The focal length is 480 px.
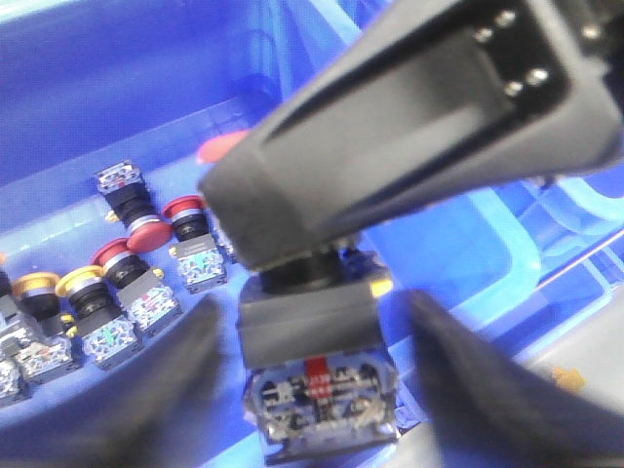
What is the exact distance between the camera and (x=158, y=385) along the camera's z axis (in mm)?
81

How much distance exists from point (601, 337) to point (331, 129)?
1374 mm

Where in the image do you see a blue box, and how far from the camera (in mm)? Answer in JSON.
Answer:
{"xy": [118, 88], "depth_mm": 408}

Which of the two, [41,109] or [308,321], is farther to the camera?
[41,109]

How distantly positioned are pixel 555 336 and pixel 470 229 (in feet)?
2.116

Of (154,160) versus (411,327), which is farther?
(154,160)

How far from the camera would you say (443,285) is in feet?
1.149

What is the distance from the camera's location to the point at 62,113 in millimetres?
400

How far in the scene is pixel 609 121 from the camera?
8.2cm

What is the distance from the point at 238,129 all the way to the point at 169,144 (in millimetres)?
69

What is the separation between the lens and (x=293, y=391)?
0.397ft

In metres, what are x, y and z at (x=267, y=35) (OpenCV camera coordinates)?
(-0.041, -0.161, 0.436)

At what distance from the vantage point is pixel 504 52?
0.090 meters

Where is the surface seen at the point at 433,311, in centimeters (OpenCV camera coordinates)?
(2.6, 2.1, 10.2)

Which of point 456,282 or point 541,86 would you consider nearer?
point 541,86

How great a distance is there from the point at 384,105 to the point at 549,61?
0.096 ft

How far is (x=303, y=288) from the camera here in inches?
4.51

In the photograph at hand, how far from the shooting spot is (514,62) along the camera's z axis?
8.8cm
